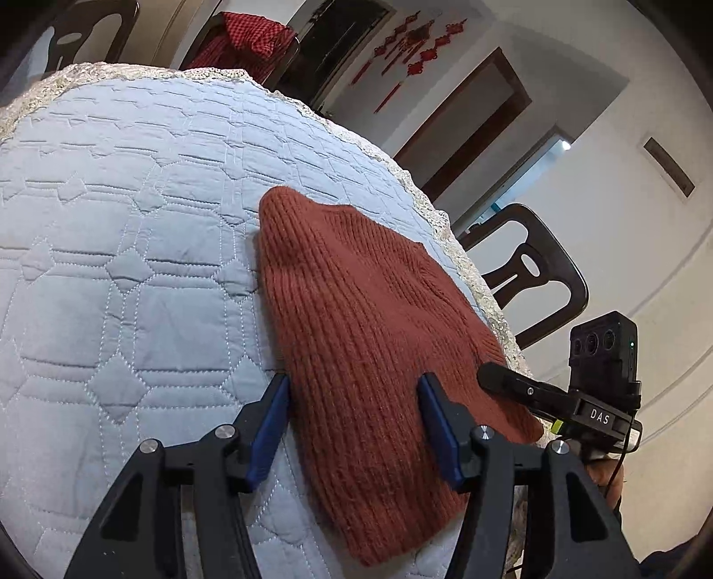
Pick the nearer of pixel (x=242, y=358) and pixel (x=370, y=495).
Pixel (x=370, y=495).
Which sits further from the lens, pixel (x=297, y=75) or pixel (x=445, y=408)?
Pixel (x=297, y=75).
Is pixel (x=371, y=119) less than 1000 millimetres away from where the picture was taken? Answer yes or no.
No.
Can you tell if pixel (x=479, y=371) is closer to the camera than pixel (x=121, y=306)? Answer yes or no.
No.
